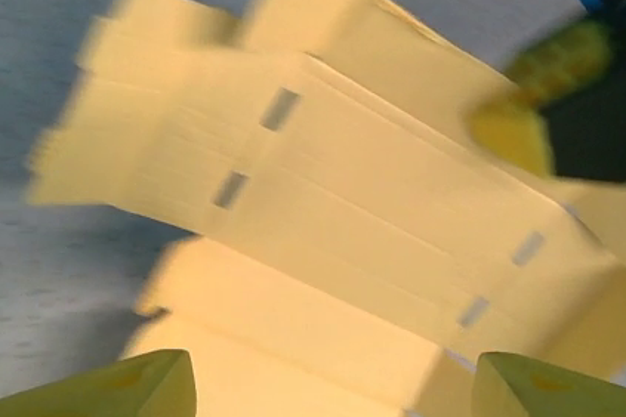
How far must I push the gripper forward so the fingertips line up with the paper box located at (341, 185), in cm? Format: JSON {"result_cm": 16.9}
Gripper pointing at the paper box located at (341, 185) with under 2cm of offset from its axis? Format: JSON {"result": false}
